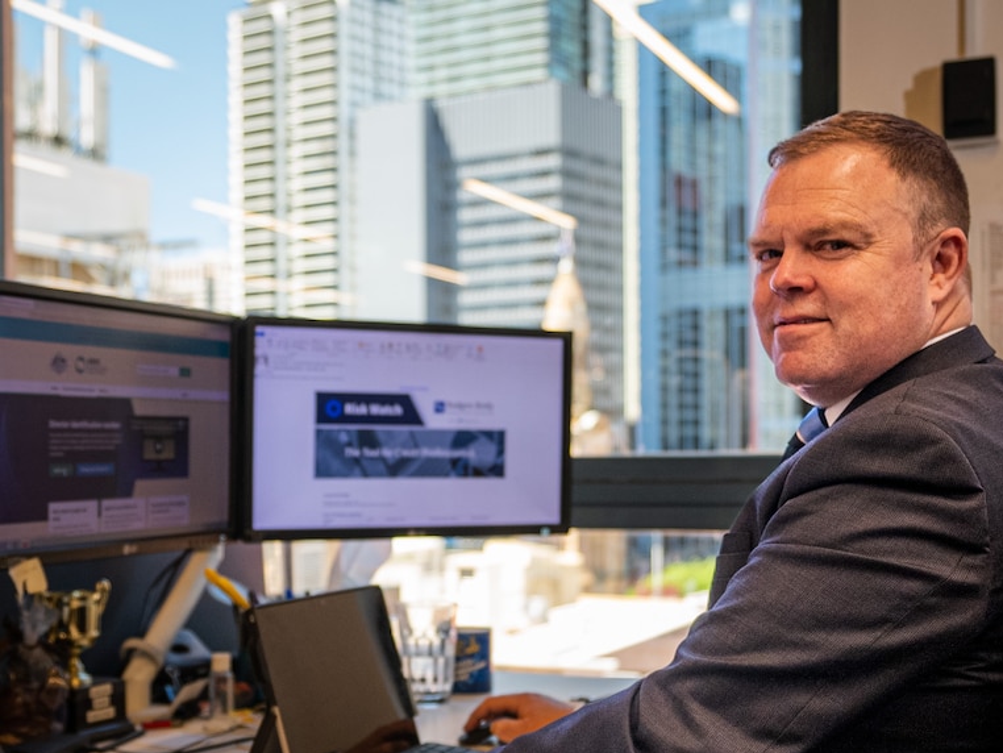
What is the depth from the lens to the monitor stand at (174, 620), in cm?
174.0
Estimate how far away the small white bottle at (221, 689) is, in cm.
167.4
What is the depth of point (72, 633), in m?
1.551
